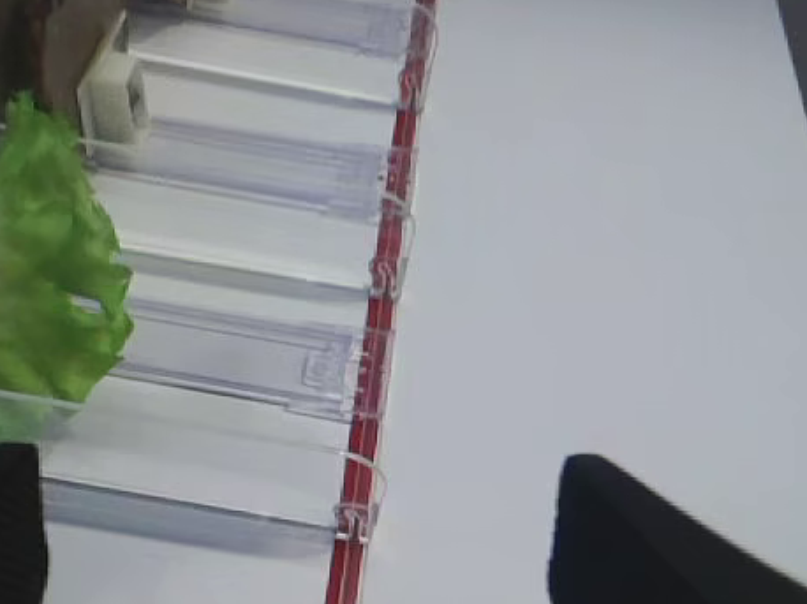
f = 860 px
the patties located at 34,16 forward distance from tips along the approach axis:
22.5 centimetres
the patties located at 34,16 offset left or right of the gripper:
9.8 centimetres to the left
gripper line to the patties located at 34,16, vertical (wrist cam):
5.3 centimetres up
